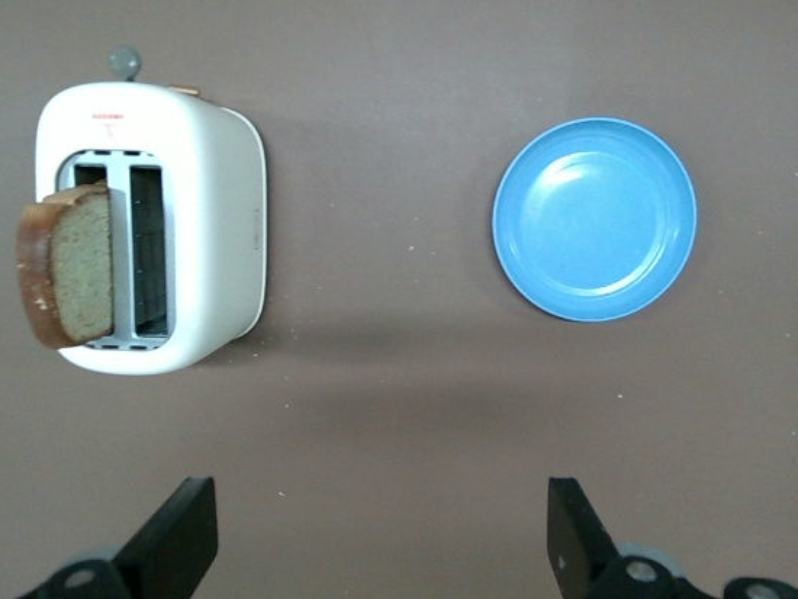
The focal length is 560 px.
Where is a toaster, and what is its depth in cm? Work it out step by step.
Pixel: (180, 164)
Edge pixels: (150, 84), (150, 373)
Apparent size = 373 - 84 = 289 px
Physical size ~ 21.6 cm
Depth = focal length * physical size / apparent size = 560 * 21.6 / 289 = 41.9 cm
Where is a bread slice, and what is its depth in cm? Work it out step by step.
Pixel: (64, 232)
Edge pixels: (61, 192), (68, 346)
Apparent size = sqrt((68 - 61)**2 + (346 - 192)**2) = 154 px
Physical size ~ 10.2 cm
Depth = focal length * physical size / apparent size = 560 * 10.2 / 154 = 37.1 cm
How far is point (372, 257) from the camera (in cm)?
58.0
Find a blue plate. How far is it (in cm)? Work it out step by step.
Pixel: (594, 212)
Edge pixels: (502, 266), (687, 174)
Apparent size = sqrt((687 - 502)**2 + (266 - 174)**2) = 207 px
Physical size ~ 19.9 cm
Depth = focal length * physical size / apparent size = 560 * 19.9 / 207 = 53.8 cm
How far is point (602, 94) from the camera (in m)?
0.556
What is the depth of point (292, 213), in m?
0.575
